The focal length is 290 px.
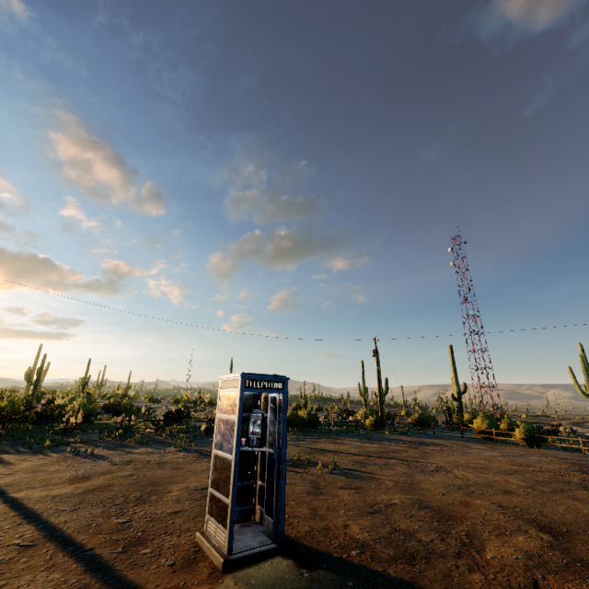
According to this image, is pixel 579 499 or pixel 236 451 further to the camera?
pixel 579 499

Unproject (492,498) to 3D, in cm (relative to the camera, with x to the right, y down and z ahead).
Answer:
(525, 540, 780)

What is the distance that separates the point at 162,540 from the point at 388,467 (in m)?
9.04

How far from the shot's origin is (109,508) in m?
6.28

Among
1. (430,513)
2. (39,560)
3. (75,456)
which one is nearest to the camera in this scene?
(39,560)

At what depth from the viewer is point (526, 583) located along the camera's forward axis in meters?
4.07

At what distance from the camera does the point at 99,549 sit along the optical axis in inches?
181

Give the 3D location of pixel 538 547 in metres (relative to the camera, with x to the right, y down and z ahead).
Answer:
(4.23, 4.37, 5.09)

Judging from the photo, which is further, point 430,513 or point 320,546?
point 430,513

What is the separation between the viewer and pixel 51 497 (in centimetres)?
675

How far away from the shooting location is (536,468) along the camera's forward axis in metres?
11.5

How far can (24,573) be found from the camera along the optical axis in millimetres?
3949

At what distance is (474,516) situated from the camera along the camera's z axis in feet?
21.3

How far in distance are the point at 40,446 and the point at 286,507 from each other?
1244cm

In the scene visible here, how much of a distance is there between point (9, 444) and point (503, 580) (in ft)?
58.8

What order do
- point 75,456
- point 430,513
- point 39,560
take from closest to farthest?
point 39,560 → point 430,513 → point 75,456

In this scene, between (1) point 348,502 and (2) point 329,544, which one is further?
(1) point 348,502

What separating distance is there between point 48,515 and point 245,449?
13.5 feet

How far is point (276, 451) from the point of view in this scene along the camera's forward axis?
5.10 m

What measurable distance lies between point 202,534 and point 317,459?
27.3 feet

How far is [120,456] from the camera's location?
11.4 m

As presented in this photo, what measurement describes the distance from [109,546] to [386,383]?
124 feet

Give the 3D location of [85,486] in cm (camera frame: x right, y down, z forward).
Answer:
(-543, 497, 763)
